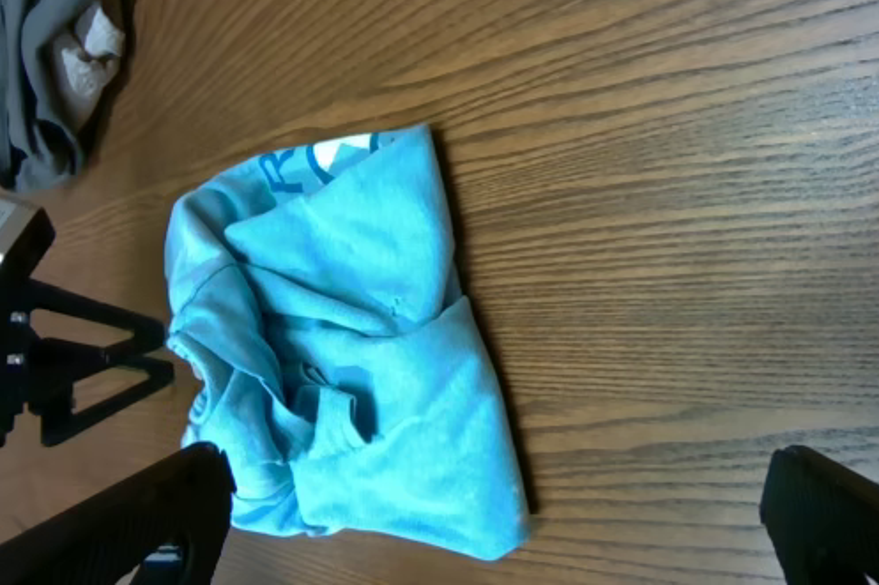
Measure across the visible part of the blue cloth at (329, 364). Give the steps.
Real size ≈ 21.2 cm
Endpoints: (282, 150), (367, 530)
Apparent size = sqrt((367 - 282)^2 + (530 - 150)^2) = 389 px
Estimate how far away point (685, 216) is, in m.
0.213
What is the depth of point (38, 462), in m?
0.729
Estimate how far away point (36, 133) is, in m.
0.452
